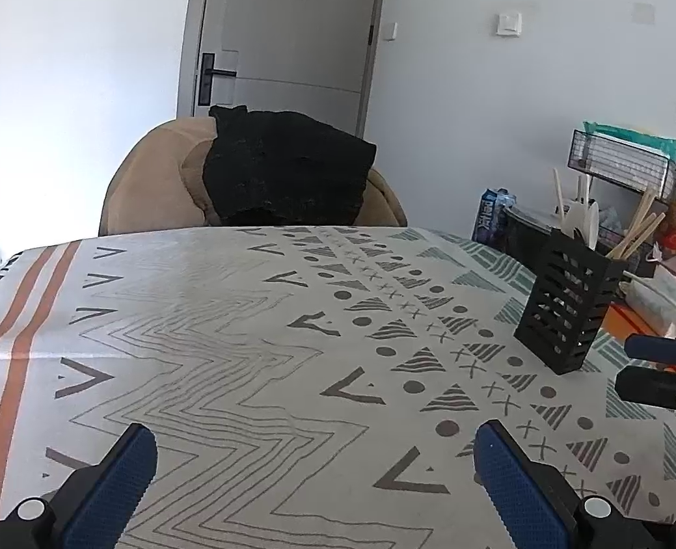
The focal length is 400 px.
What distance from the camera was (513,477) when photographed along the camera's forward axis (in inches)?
3.23

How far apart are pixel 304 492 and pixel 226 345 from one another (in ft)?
0.46

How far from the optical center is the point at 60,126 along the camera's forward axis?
4.163 ft

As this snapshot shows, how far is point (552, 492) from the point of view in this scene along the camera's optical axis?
0.07 meters

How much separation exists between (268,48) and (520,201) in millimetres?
1204

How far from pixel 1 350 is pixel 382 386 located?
0.30 metres

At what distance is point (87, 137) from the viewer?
1.35 meters

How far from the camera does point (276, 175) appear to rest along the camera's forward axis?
62.7 cm

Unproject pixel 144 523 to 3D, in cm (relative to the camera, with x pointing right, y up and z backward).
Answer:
(-9.5, -12.1, -15.2)

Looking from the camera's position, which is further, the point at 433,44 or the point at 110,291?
the point at 433,44

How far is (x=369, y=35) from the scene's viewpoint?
5.555ft

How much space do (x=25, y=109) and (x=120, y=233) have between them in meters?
1.28

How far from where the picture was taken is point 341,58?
1.69 m

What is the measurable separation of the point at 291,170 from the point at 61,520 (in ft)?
2.06

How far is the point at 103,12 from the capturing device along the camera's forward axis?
114.4 centimetres

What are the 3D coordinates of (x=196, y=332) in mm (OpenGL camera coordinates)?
(-113, -45, -305)

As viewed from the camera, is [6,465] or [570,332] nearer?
[6,465]

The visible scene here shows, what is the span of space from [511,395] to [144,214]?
1.730 feet

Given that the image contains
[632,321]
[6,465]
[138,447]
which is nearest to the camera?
[138,447]

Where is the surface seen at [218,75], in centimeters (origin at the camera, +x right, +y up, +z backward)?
(-48.4, 85.4, -149.1)

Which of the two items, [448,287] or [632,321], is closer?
[448,287]

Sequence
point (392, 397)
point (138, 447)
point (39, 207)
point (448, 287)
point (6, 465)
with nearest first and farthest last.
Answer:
1. point (138, 447)
2. point (6, 465)
3. point (392, 397)
4. point (448, 287)
5. point (39, 207)

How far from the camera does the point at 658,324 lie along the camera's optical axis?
0.50m
